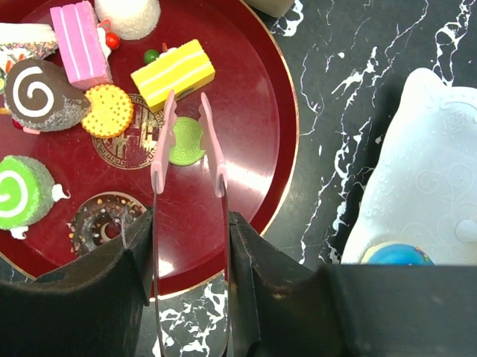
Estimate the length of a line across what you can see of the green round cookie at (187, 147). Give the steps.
Physical size ~ 4.4 cm
Edge pixels: (185, 166), (191, 118)
Size in the image = sqrt((191 - 185)**2 + (166 - 118)**2) = 48 px
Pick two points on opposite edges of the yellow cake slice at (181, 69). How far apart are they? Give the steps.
Physical size ~ 6.6 cm
Edge pixels: (139, 93), (207, 56)
Size in the image = sqrt((207 - 139)**2 + (93 - 56)**2) = 77 px
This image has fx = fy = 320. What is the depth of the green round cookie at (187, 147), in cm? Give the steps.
Distance from the camera = focal length * physical size / size in the image = 320 * 4.4 / 48 = 29.3 cm
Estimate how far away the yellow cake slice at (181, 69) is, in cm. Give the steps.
Distance from the camera = focal length * physical size / size in the image = 320 * 6.6 / 77 = 27.4 cm
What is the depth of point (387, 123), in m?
0.315
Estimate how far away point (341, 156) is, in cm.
31.3
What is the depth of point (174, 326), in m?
0.306
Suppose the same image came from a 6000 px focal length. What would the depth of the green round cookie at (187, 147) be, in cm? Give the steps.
Distance from the camera = focal length * physical size / size in the image = 6000 * 4.4 / 48 = 550.0 cm
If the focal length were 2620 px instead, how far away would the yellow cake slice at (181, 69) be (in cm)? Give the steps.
Distance from the camera = focal length * physical size / size in the image = 2620 * 6.6 / 77 = 224.6 cm
